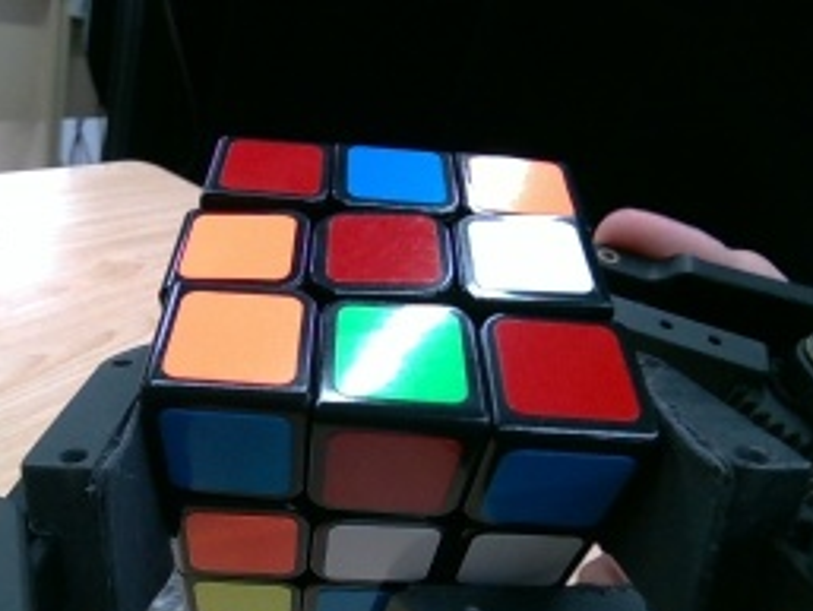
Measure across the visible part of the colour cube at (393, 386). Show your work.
Physical span ≈ 5.9 cm
Edge pixels: (147, 378), (643, 395)
Apparent span = sqrt((643 - 147)^2 + (395 - 378)^2) = 496 px
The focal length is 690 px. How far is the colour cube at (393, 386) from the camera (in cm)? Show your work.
Distance from the camera = focal length * physical span / apparent span = 690 * 5.9 / 496 = 8.2 cm
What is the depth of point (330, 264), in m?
0.093
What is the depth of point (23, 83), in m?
1.725
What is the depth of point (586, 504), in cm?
8.5
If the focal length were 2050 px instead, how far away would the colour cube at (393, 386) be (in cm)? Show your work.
Distance from the camera = focal length * physical span / apparent span = 2050 * 5.9 / 496 = 24.4 cm
